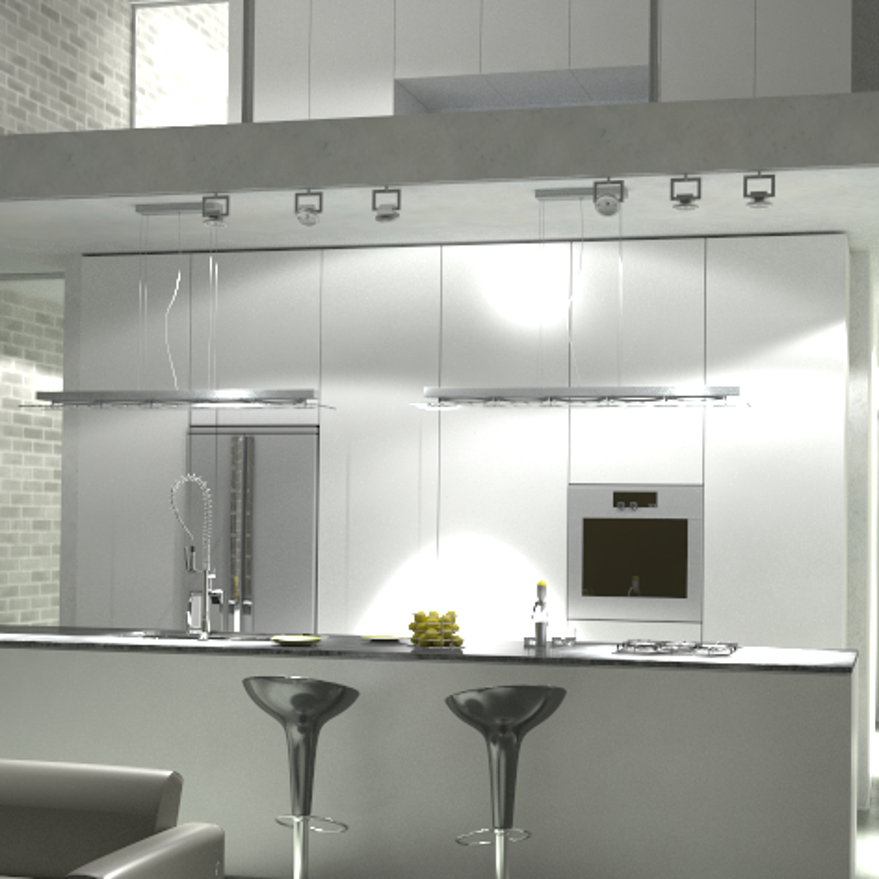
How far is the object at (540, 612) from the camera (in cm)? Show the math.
Edge pixels: (539, 580), (540, 652)
Actual size ≈ 31.8 cm
Size in pixels = sqrt((540 - 539)^2 + (652 - 580)^2) = 72 px
Focal length ≈ 1650 px
Distance from the camera = focal length * actual size / size in pixels = 1650 * 31.8 / 72 = 728.8 cm
